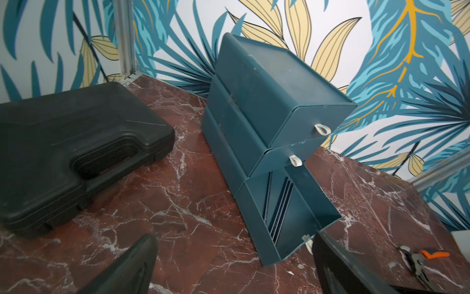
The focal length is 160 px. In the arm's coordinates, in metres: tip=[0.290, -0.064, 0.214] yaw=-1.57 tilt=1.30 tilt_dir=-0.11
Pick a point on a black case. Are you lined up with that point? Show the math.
Black case: pixel (71, 136)
Going straight down, the gripper lands at: (177, 292)
Gap right in the picture ≈ -0.204 m
Gap up in the picture ≈ 0.153 m
Picture right, in the arm's axes = (cos(yaw), sin(yaw)) = (cos(-1.57), sin(-1.57)) = (0.001, -1.000)
Picture up, in the arm's axes = (-sin(yaw), cos(yaw)) = (1.000, 0.001)
Move = gap right × picture right + gap up × picture up = -0.204 × (0.001, -1.000) + 0.153 × (1.000, 0.001) = (0.153, 0.204) m
Target = tip + move = (0.290, -0.064) + (0.153, 0.204) = (0.443, 0.140) m
Length of the move = √(0.153² + 0.204²) = 0.255 m
Lined up (within 0.02 m)? 0.255 ≥ 0.02, so no
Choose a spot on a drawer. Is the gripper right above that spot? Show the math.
Drawer: pixel (286, 99)
Going straight down, the gripper lands at: (177, 292)
Gap right in the picture ≈ 0.060 m
Gap up in the picture ≈ 0.155 m
Picture right, in the arm's axes = (cos(yaw), sin(yaw)) = (cos(-1.57), sin(-1.57)) = (0.001, -1.000)
Picture up, in the arm's axes = (-sin(yaw), cos(yaw)) = (1.000, 0.001)
Move = gap right × picture right + gap up × picture up = 0.060 × (0.001, -1.000) + 0.155 × (1.000, 0.001) = (0.155, -0.060) m
Target = tip + move = (0.290, -0.064) + (0.155, -0.060) = (0.445, -0.124) m
Length of the move = √(0.155² + (-0.060)²) = 0.166 m
Lined up (within 0.02 m)? 0.166 ≥ 0.02, so no
